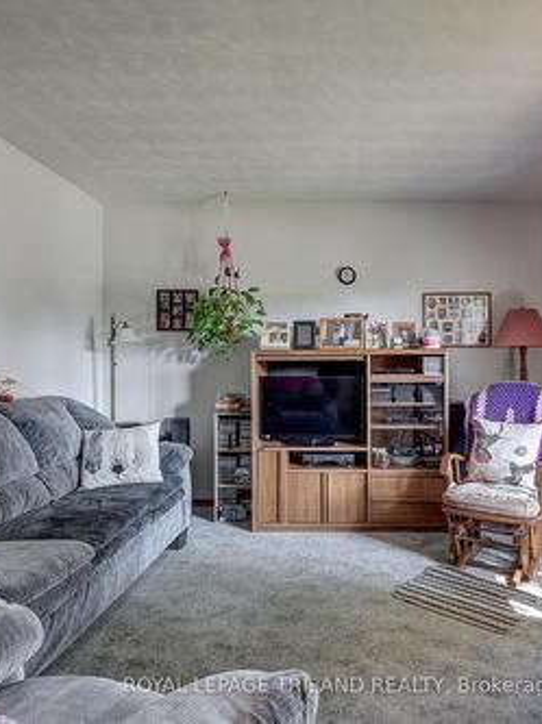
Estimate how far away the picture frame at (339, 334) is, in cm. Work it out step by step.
Edges: (319, 333), (364, 333)
True size ≈ 35.7 cm
Apparent size = 364 − 319 = 45 px
Focal length ≈ 520 px
Depth = focal length × true size ÷ apparent size = 520 × 35.7 ÷ 45 = 412.5 cm
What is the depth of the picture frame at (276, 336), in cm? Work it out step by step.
Edges: (259, 335), (290, 335)
True size ≈ 24.6 cm
Apparent size = 290 − 259 = 31 px
Depth = focal length × true size ÷ apparent size = 520 × 24.6 ÷ 31 = 412.6 cm
